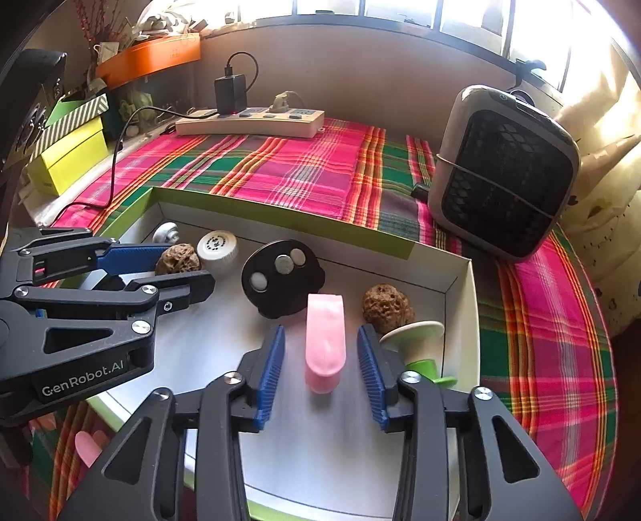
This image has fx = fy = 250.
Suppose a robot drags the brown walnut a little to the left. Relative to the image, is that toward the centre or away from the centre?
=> away from the centre
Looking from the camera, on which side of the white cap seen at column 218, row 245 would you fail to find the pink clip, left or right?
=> left
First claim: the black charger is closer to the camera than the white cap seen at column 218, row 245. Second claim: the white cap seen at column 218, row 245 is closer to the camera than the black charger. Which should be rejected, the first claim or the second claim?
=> the first claim
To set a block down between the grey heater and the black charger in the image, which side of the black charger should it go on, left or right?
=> right
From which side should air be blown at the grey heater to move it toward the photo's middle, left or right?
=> right
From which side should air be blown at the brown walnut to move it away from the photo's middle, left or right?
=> right
